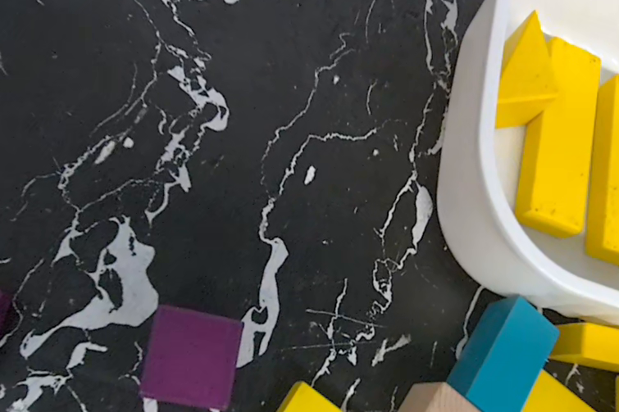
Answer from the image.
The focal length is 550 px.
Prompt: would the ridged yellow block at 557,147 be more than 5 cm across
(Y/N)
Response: N

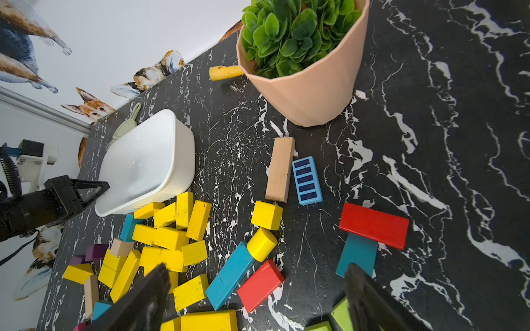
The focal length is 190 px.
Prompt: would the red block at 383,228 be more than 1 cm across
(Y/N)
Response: Y

